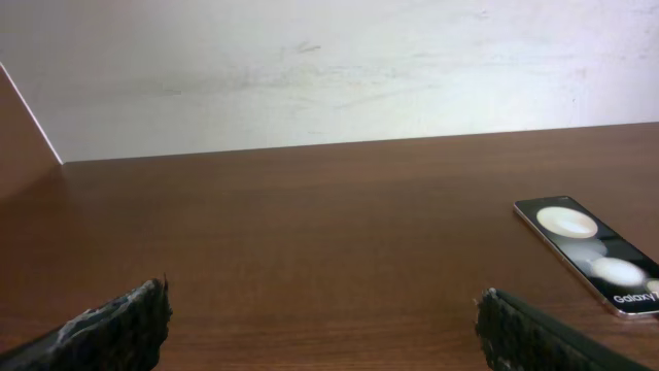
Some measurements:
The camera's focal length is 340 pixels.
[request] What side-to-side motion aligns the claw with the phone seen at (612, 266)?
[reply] 26.4 centimeters to the right.
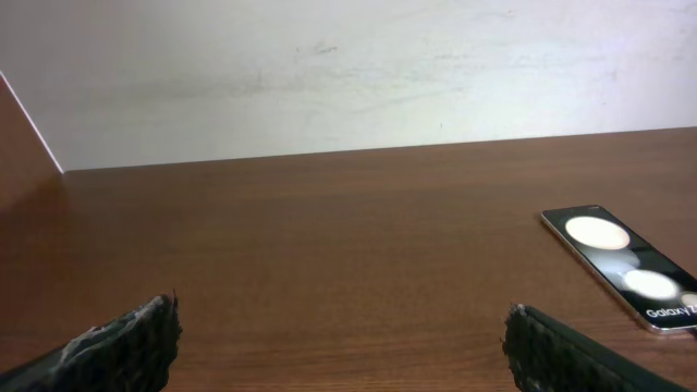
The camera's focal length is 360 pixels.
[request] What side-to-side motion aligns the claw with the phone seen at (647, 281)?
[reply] 26.3 centimeters to the right.
